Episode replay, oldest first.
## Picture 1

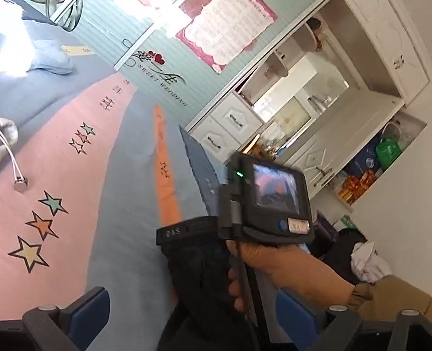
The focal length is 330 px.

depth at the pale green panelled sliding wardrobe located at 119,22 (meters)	2.04
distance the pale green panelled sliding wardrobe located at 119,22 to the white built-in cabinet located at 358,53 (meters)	2.17
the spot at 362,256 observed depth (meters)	1.81
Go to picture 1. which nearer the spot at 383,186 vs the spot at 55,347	spot at 55,347
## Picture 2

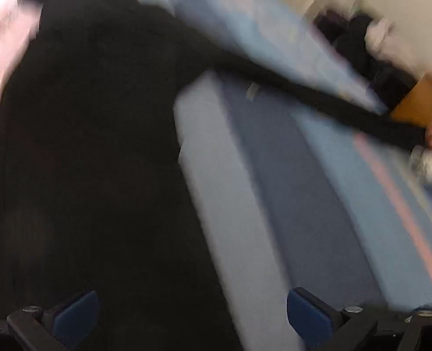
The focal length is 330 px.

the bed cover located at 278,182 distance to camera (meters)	0.39
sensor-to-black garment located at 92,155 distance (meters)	0.26
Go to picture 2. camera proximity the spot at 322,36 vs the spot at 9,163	spot at 9,163
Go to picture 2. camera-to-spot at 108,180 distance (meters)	0.25
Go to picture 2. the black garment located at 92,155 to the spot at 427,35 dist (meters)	2.31
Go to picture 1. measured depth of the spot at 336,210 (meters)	2.69
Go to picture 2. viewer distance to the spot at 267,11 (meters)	1.32
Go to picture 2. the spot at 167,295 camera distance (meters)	0.21
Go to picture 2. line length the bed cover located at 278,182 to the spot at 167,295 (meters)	0.22
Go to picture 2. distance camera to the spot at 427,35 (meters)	1.73
